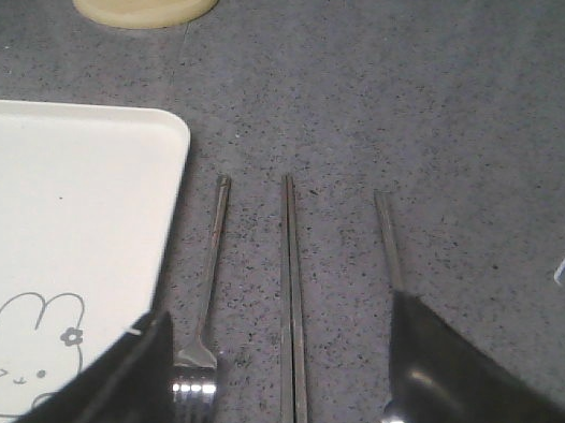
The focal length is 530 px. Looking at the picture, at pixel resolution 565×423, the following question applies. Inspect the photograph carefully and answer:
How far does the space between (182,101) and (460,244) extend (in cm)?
24.4

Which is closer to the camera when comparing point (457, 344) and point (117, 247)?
point (457, 344)

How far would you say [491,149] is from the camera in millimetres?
407

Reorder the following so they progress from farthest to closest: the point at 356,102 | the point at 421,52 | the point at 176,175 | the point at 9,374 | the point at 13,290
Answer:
1. the point at 421,52
2. the point at 356,102
3. the point at 176,175
4. the point at 13,290
5. the point at 9,374

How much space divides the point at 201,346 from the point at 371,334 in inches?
3.74

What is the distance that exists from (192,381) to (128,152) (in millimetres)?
184

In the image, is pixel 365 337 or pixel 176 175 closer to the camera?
pixel 365 337

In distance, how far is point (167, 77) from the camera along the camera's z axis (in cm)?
45.5

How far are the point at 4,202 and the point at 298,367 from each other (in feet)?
0.732

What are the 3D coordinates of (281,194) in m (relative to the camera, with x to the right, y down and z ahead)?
(0.000, -0.012, 0.369)

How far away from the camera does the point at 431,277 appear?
32.7 cm

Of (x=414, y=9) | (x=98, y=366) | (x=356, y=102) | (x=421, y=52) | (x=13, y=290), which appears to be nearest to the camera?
(x=98, y=366)

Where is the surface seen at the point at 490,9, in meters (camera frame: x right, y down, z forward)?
(0.216, -0.210, 0.554)

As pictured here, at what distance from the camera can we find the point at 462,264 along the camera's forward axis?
33.5 centimetres

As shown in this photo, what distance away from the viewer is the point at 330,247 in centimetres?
34.0

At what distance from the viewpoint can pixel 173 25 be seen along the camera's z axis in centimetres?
51.2

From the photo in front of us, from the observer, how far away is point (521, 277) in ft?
1.084

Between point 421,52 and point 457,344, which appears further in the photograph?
point 421,52

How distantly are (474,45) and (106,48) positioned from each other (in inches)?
13.50

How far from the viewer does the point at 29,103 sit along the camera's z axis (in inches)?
15.85

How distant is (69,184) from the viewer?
365mm

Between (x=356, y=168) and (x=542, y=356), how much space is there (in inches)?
6.70

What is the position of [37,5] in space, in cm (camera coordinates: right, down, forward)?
(-24.6, -20.6, 52.7)
